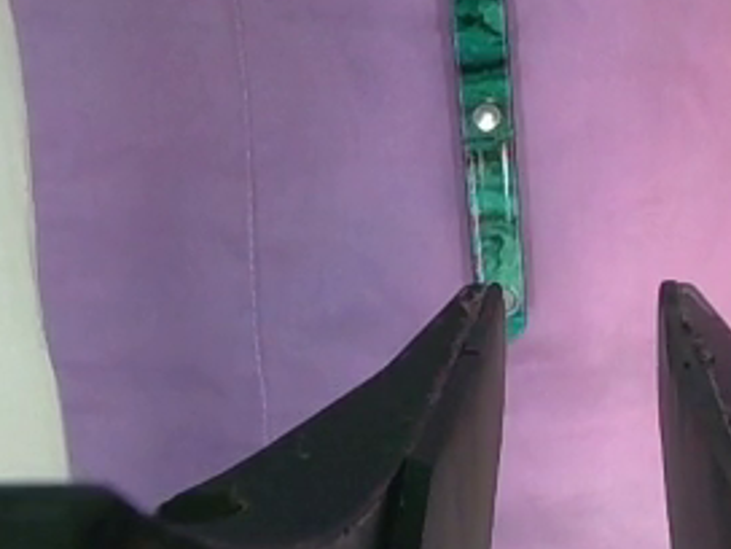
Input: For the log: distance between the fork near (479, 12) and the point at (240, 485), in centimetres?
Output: about 16.2 cm
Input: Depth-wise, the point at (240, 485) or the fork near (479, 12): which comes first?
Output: the point at (240, 485)
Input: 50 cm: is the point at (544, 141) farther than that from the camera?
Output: no
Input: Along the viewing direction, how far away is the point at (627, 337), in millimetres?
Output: about 259 mm
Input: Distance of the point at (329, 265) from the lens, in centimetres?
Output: about 25.5 cm
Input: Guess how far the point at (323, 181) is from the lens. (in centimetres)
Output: about 24.7 cm
